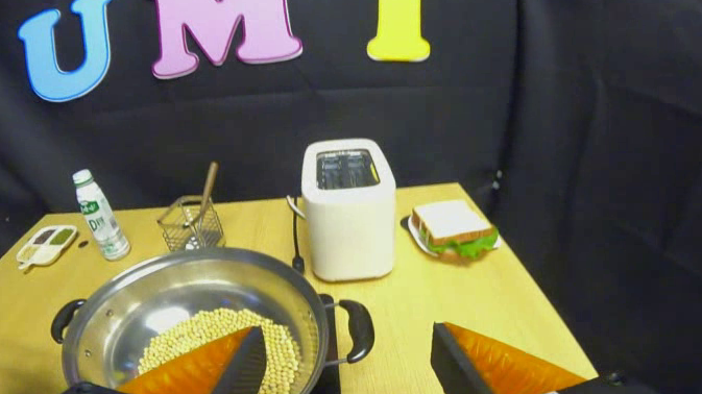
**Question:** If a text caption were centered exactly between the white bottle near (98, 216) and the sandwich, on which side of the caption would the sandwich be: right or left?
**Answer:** right

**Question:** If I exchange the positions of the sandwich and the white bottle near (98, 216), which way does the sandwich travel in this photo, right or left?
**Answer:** left

